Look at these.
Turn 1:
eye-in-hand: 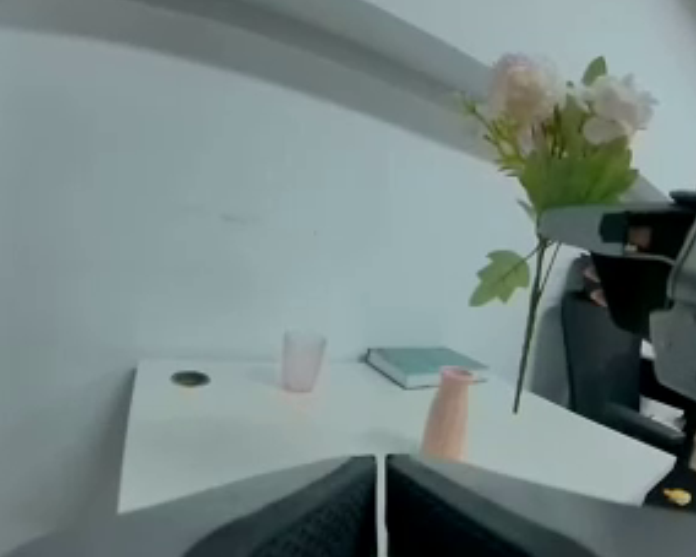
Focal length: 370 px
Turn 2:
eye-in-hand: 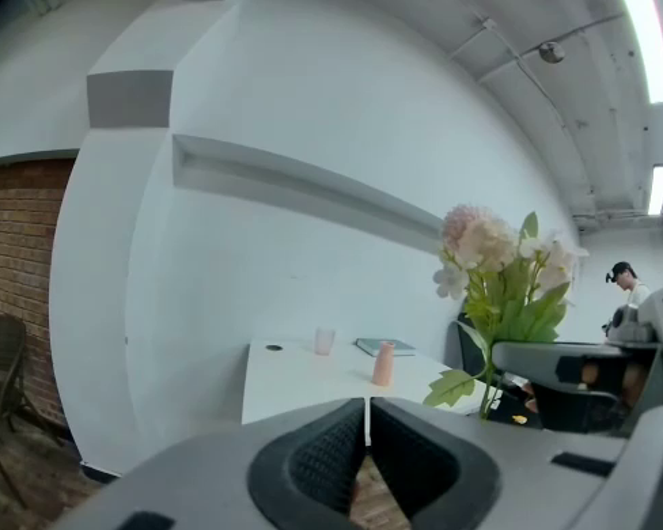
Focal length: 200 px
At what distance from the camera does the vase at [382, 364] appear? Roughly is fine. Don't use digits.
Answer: Fifty-three centimetres
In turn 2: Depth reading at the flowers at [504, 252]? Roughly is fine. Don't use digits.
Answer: Twelve centimetres
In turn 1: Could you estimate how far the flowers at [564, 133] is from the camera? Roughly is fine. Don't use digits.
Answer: Twenty-three centimetres
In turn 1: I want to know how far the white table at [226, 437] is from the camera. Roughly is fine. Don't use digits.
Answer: Forty-three centimetres
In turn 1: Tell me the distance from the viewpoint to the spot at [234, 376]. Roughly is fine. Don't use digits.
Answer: Sixty-three centimetres
